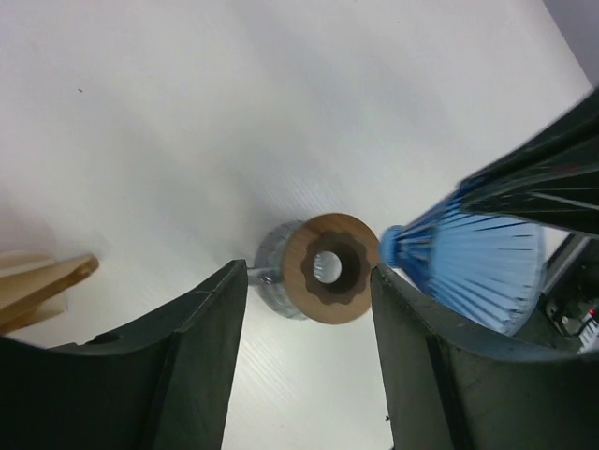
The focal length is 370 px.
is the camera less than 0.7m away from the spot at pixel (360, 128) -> Yes
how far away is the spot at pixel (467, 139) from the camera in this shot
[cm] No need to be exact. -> 52cm, roughly.
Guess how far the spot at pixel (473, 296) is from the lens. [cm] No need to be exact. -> Approximately 20cm.
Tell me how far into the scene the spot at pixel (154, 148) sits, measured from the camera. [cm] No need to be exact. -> 38cm, roughly.
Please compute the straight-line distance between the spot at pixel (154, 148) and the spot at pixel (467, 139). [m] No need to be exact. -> Around 0.42m, point to point.
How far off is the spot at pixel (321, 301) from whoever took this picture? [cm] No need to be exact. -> 32cm from the camera.
